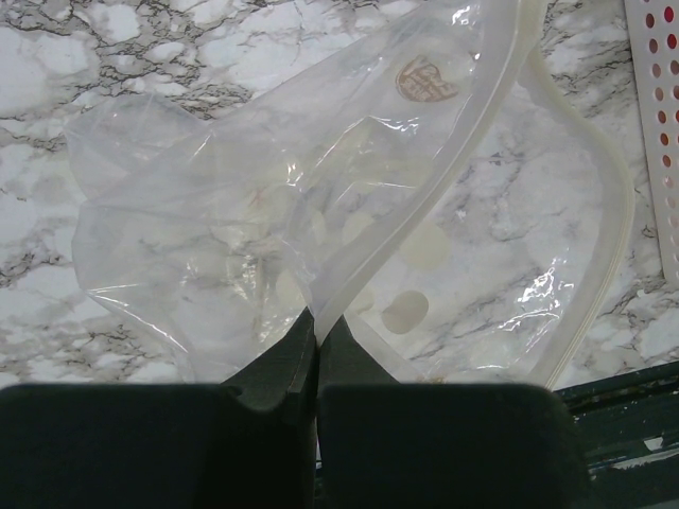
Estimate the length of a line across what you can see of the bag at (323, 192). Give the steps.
Physical size ≈ 39.9 cm
Edge pixels: (89, 192), (631, 192)
Apparent size = 631 - 89 = 542 px
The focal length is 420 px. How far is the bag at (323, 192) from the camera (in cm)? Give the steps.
Distance = focal length × physical size / apparent size = 420 × 39.9 / 542 = 30.9 cm
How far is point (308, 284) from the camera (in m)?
0.34
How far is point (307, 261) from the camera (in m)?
0.33
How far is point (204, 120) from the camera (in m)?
0.28
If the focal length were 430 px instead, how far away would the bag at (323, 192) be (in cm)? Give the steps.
Distance = focal length × physical size / apparent size = 430 × 39.9 / 542 = 31.7 cm
